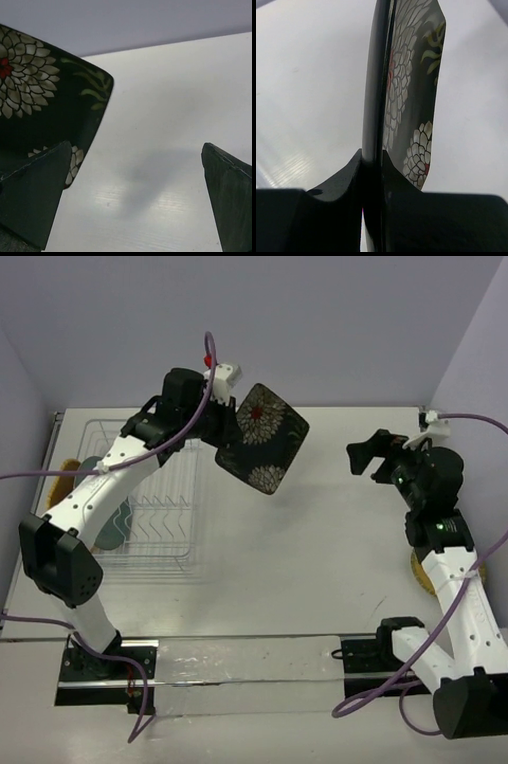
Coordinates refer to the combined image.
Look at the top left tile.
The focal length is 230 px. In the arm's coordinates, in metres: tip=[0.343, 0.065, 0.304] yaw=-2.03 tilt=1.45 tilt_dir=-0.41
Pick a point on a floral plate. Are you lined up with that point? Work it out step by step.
Floral plate: at (11, 91)
Spot straight below the gripper: (208, 217)
Gap right in the image ≈ -0.187 m
Gap up in the image ≈ 0.121 m
Image right, in the arm's axes = (cos(yaw), sin(yaw)) = (cos(-2.03), sin(-2.03)) = (-0.443, -0.896)
Image up, in the arm's axes = (-sin(yaw), cos(yaw)) = (0.896, -0.443)
Move = gap right · image right + gap up · image up = -0.187 · (-0.443, -0.896) + 0.121 · (0.896, -0.443) = (0.191, 0.114) m
Goal = tip + move = (0.343, 0.065) + (0.191, 0.114) = (0.534, 0.179) m
Distance to move = √(0.191² + 0.114²) = 0.222 m
Lined up (within 0.02 m)? 0.222 ≥ 0.02, so no
